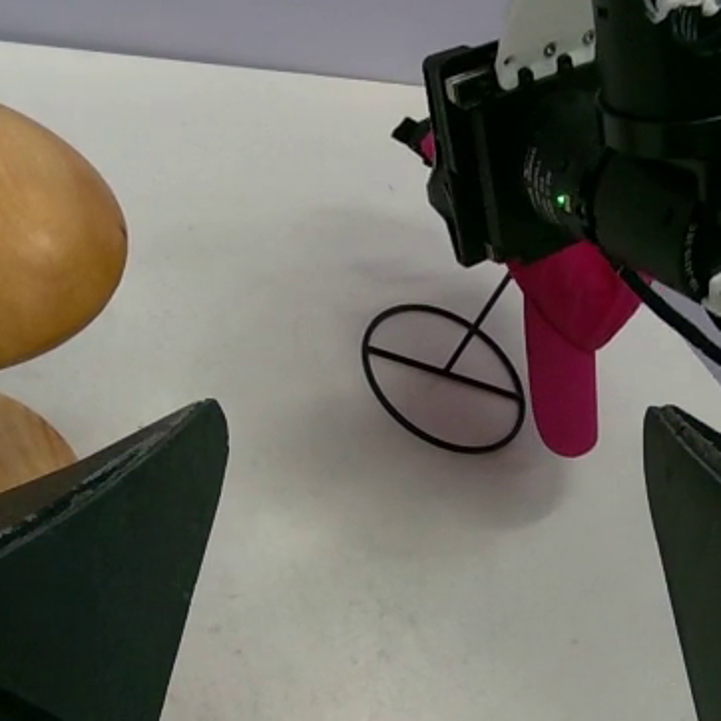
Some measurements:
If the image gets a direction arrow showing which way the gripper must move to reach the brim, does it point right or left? right
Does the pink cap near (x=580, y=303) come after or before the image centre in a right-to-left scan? before
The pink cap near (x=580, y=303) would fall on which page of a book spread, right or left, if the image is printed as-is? right
